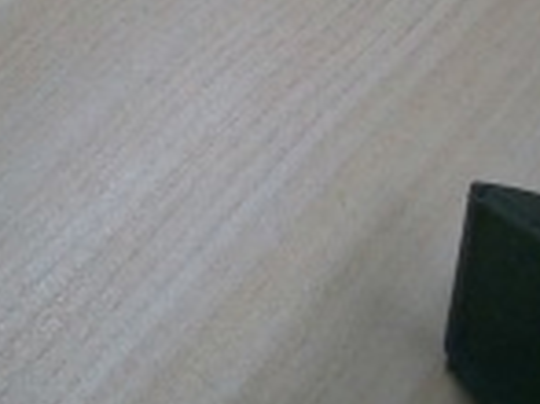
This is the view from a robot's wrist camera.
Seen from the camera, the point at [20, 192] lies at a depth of 110 millimeters.
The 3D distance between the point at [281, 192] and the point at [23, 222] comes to 38 millimeters.
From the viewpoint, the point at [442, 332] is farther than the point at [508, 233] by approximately 28 millimeters.
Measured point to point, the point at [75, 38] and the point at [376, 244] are 56 millimeters apart.
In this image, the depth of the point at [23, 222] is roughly 108 millimeters.
